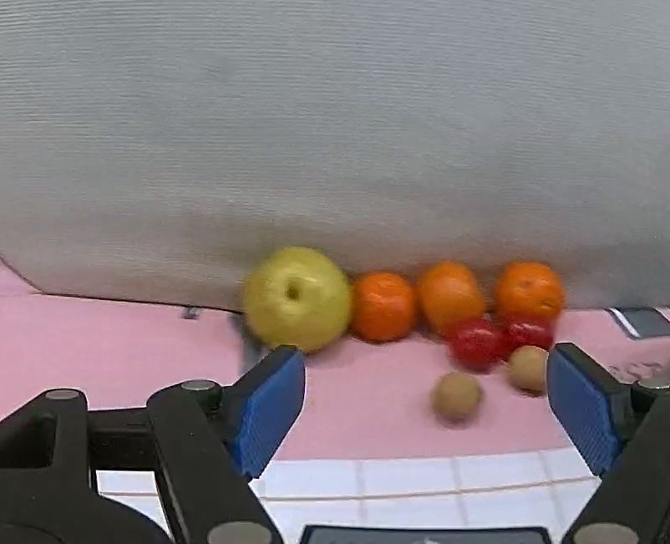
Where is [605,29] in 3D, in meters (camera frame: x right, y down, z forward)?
(0.151, -0.137, 0.313)

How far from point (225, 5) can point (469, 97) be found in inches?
5.57

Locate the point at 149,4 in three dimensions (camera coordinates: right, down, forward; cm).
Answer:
(-10.3, -13.9, 30.3)

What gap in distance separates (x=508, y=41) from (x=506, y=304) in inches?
6.01

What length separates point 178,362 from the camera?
0.343 metres

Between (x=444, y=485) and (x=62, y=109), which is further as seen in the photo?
(x=62, y=109)

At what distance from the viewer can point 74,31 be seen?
30.7cm

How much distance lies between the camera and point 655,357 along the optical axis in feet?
1.137

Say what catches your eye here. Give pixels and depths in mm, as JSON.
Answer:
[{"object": "pink cloth", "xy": [105, 362], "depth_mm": 341}, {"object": "yellow-green apple", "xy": [297, 299], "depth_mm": 327}, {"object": "pale grey sofa", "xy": [381, 51], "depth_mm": 316}]

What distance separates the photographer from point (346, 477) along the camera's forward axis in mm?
286

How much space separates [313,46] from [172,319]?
18.2cm

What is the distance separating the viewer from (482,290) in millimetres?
384

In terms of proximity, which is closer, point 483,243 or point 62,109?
point 62,109

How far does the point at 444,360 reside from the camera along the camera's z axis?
0.353 metres

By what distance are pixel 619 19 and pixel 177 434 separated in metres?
0.333

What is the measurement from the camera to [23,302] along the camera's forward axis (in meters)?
0.373

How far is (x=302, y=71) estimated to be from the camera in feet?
1.048
